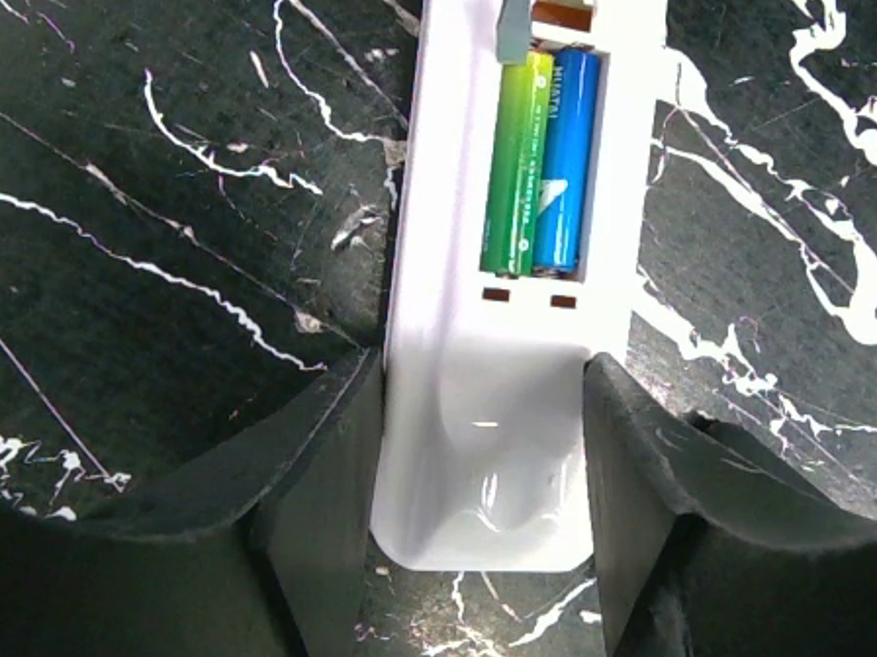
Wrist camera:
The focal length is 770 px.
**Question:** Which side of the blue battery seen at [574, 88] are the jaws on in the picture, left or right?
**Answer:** Left

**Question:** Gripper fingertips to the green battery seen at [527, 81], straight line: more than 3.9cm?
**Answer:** Yes

